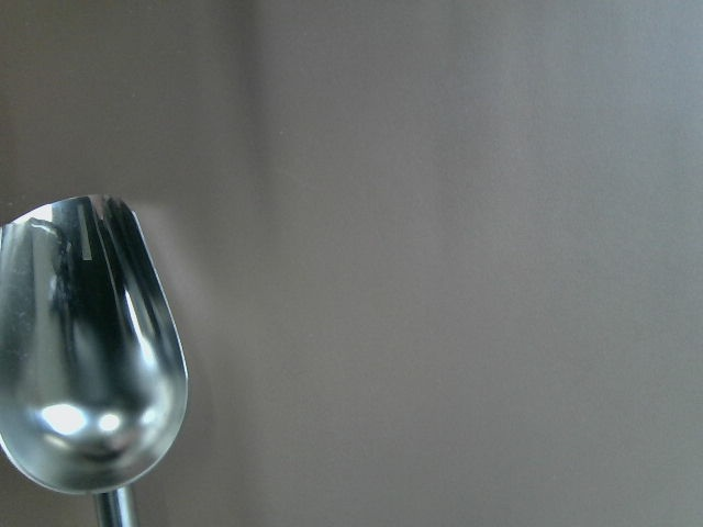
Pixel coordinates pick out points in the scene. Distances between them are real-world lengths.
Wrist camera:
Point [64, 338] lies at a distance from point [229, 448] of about 0.108 metres.
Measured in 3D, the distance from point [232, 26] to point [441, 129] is 0.122 metres.
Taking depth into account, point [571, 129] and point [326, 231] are 0.146 metres apart.
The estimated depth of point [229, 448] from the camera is 0.292 metres.
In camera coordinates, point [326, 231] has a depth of 0.279 metres.
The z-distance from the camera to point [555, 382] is 0.298 metres.
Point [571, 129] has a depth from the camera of 0.280 metres.
